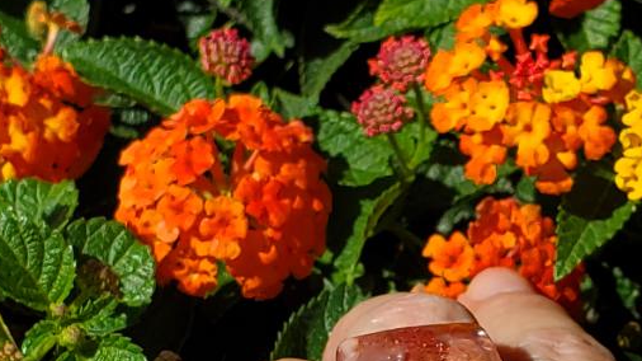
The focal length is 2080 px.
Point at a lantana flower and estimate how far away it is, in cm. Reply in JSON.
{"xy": [225, 195], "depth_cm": 32.9}
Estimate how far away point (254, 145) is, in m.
0.328
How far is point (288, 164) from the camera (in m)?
0.330
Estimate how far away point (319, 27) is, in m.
0.400
